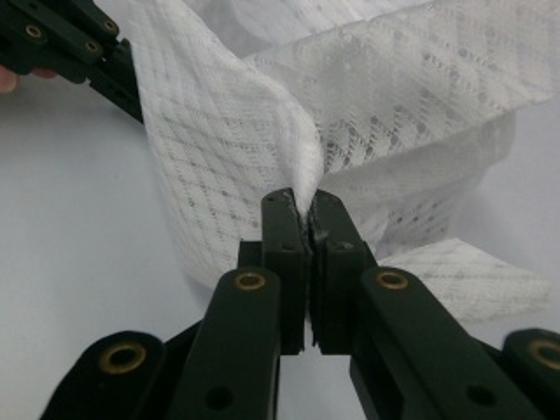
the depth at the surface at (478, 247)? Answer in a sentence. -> From where the picture was taken, the surface at (478, 247) is about 6.6 inches away.
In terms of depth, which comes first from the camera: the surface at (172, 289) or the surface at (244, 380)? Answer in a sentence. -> Comparing the surface at (172, 289) and the surface at (244, 380), the smaller distance from the camera belongs to the surface at (244, 380).
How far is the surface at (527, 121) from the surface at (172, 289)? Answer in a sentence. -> The distance of the surface at (527, 121) from the surface at (172, 289) is about 7.5 inches.
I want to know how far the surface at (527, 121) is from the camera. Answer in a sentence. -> The surface at (527, 121) appears at a camera distance of 7.5 inches.
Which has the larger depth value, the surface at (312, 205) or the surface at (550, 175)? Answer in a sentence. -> Seen from the camera, of the surface at (312, 205) and the surface at (550, 175) the further one is the surface at (550, 175).
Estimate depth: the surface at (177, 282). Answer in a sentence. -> The distance between the lens and the surface at (177, 282) is 6.9 inches.
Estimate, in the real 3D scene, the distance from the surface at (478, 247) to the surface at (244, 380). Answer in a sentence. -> The surface at (478, 247) and the surface at (244, 380) are 5.9 inches apart.
